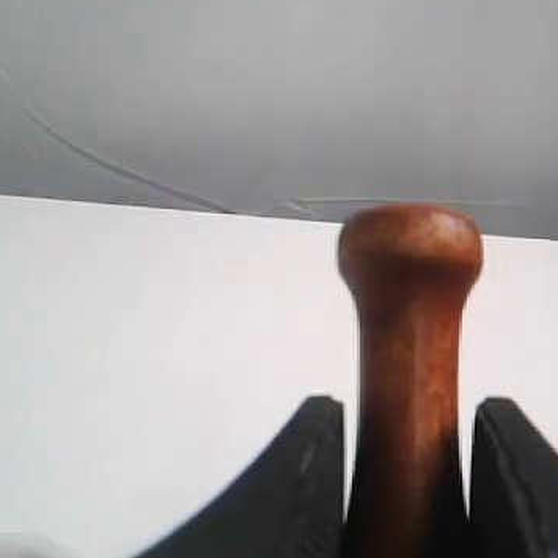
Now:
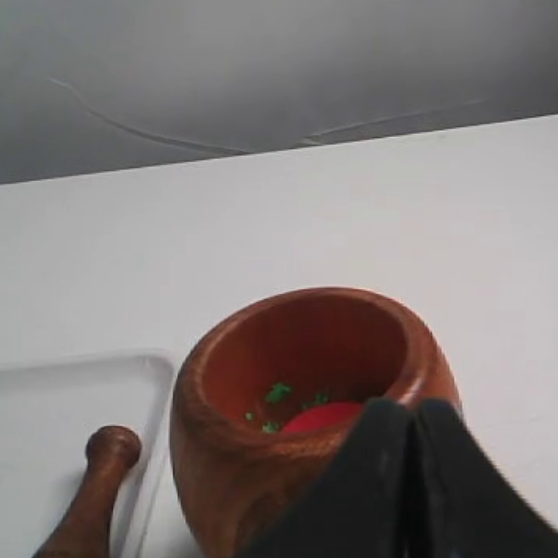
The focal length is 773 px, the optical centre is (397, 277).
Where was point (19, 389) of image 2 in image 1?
out of view
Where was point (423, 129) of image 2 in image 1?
hidden
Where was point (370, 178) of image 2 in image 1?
hidden
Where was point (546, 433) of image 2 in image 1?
out of view
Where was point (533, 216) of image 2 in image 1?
out of view
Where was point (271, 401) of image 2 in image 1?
out of view
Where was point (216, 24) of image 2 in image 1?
[219, 45]
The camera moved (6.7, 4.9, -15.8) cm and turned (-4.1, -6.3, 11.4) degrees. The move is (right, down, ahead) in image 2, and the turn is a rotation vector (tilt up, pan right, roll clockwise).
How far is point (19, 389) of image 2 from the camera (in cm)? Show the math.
Same point in image 1: out of view, so can't triangulate
Estimated depth: about 44.2 cm
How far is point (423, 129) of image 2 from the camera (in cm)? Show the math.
Same point in image 1: hidden, so can't triangulate
Estimated depth: about 83.4 cm
